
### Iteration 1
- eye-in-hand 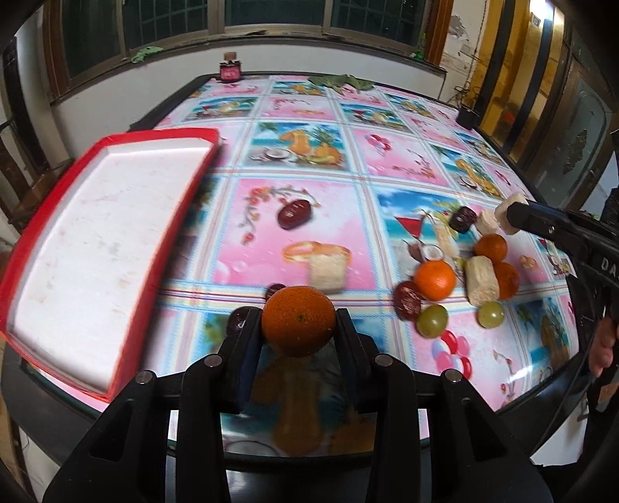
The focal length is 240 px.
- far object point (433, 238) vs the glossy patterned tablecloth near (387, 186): the glossy patterned tablecloth near (387, 186)

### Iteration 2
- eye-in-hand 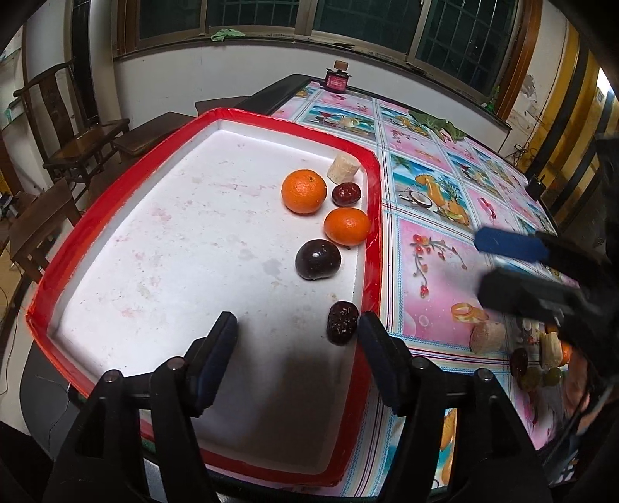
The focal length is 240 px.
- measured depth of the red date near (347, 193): 20.5 centimetres
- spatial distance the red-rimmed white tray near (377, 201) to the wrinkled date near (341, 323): 11.3 centimetres
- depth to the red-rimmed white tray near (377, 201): 19.5 centimetres

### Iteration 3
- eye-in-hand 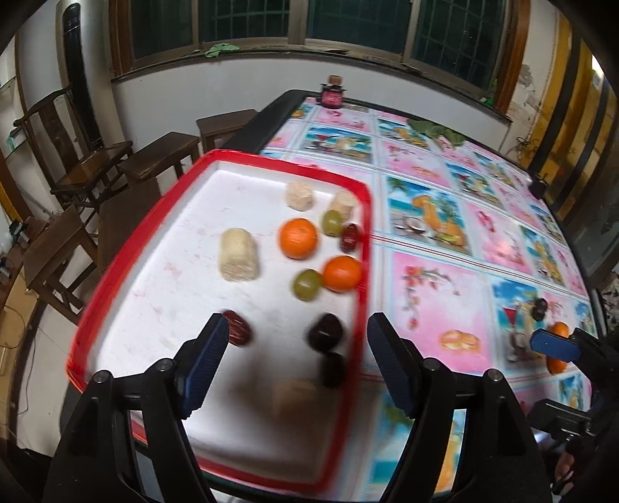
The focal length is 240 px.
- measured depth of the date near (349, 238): 22.5 centimetres
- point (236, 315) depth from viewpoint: 16.5 centimetres
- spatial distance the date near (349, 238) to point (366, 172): 16.6 centimetres
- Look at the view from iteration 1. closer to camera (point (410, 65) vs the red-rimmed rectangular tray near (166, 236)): the red-rimmed rectangular tray near (166, 236)

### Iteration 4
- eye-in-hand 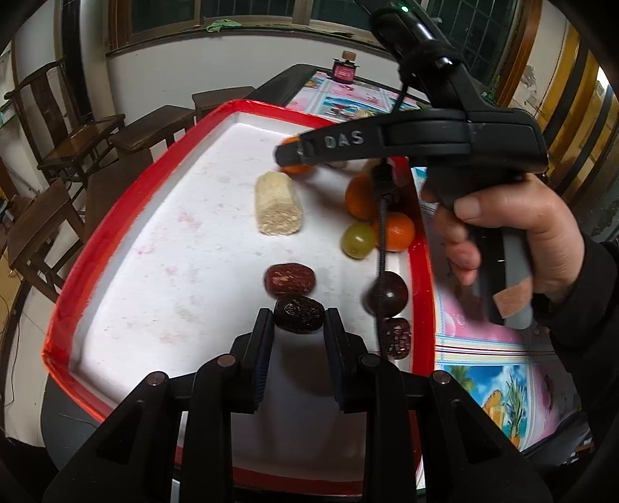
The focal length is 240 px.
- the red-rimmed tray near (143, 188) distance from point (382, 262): 17.3 centimetres
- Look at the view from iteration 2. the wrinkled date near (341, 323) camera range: 13.4 centimetres
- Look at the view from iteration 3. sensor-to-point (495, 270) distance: 23.8 centimetres
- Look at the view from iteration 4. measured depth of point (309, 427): 10.1 centimetres
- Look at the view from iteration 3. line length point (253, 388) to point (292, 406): 3.1 centimetres
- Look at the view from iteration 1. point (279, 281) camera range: 17.3 centimetres
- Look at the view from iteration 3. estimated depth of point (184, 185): 23.9 centimetres
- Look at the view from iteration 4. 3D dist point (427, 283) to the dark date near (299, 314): 8.7 centimetres
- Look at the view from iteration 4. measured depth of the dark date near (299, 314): 11.9 centimetres
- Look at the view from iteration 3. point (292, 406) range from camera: 14.3 centimetres
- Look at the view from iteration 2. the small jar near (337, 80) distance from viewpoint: 48.1 centimetres
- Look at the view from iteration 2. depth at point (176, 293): 13.7 centimetres
